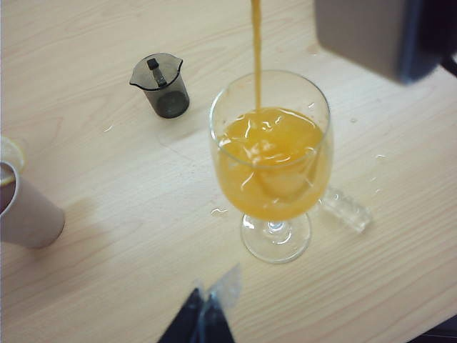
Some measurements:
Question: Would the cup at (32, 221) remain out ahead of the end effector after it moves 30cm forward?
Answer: No.

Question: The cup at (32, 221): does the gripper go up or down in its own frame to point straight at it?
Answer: down

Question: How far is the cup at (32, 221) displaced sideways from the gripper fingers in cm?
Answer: left by 19.9

